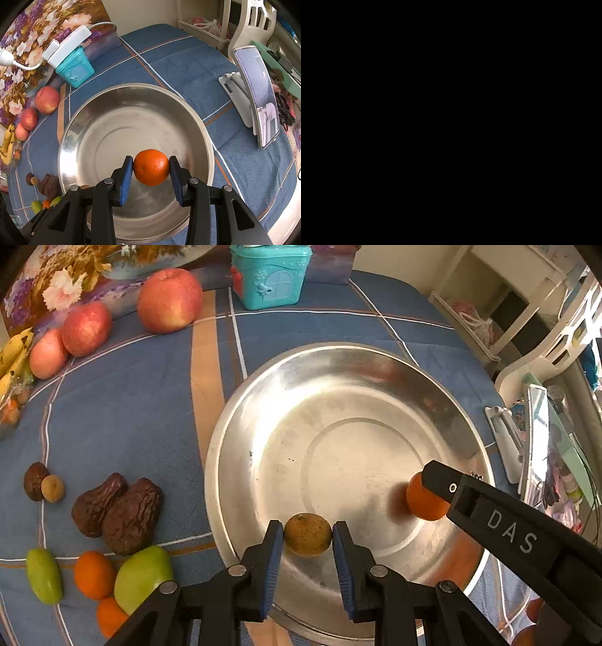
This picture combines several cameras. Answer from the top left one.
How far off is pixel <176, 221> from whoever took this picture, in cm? 9.8 centimeters.
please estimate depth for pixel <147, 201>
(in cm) 13.5 centimeters.
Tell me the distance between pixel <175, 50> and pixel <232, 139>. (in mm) 234 millimeters.
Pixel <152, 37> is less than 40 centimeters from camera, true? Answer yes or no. Yes.
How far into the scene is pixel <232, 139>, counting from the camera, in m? 0.146 meters.
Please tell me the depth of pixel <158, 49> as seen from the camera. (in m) 0.252 meters.
